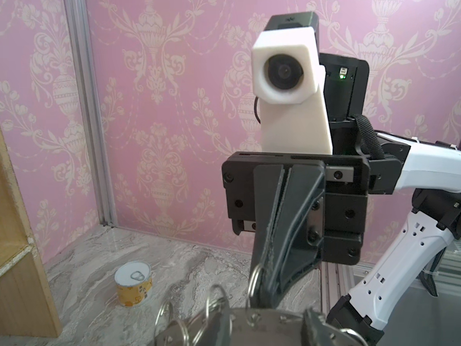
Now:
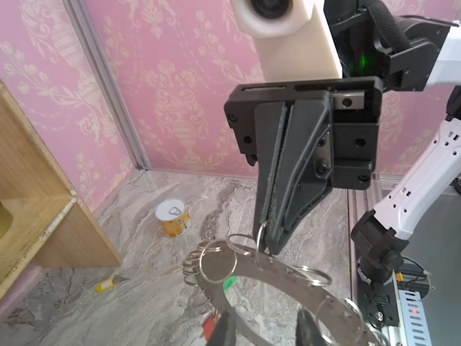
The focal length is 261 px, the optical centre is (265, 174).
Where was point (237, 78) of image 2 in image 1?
[226, 150]
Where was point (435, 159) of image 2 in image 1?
[405, 248]
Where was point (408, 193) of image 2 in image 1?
[382, 279]
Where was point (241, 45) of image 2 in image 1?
[233, 122]
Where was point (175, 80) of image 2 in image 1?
[164, 143]
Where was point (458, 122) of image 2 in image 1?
[423, 215]
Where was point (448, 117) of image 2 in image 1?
[414, 210]
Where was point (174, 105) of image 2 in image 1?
[157, 166]
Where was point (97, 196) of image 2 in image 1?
[49, 249]
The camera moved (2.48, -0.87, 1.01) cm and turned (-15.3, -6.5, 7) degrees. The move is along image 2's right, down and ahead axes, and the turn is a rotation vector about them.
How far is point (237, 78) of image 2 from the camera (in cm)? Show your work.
Same point in image 1: (226, 150)
Lens distortion: small, but non-square pixels can throw off triangulation
Depth by eye ~ 70.5 cm
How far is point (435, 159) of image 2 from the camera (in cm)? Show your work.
Same point in image 1: (405, 248)
Lens distortion: small, but non-square pixels can throw off triangulation
Depth by eye ~ 41.7 cm
